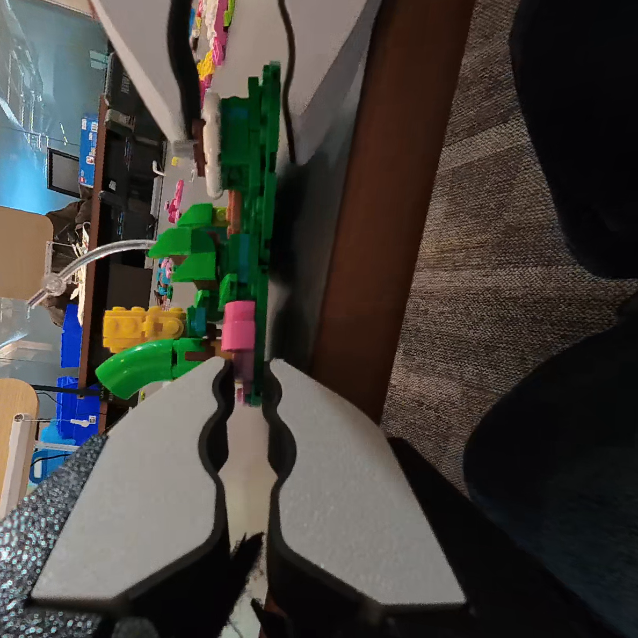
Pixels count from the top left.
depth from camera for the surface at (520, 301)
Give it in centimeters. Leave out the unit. 96.3
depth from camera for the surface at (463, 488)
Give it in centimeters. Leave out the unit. 98.2
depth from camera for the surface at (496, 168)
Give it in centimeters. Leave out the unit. 109.6
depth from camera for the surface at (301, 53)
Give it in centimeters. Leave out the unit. 12.5
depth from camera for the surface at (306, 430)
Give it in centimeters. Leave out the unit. 9.4
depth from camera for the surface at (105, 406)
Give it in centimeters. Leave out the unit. 173.8
